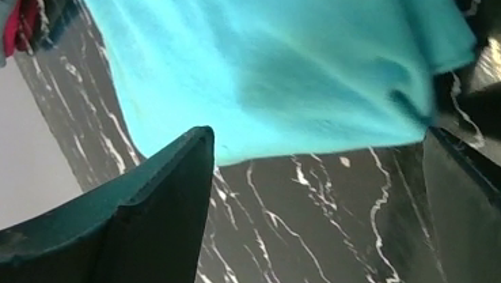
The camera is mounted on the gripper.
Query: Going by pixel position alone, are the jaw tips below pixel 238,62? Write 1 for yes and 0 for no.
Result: 1.
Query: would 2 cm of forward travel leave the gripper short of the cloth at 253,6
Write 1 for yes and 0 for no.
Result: 1
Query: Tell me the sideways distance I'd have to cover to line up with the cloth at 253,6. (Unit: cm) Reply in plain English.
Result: Seen from the wrist camera, the cloth at 253,6 is offset from the fingertips by 1.8 cm left.
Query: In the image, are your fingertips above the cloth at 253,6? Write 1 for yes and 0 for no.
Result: 0.
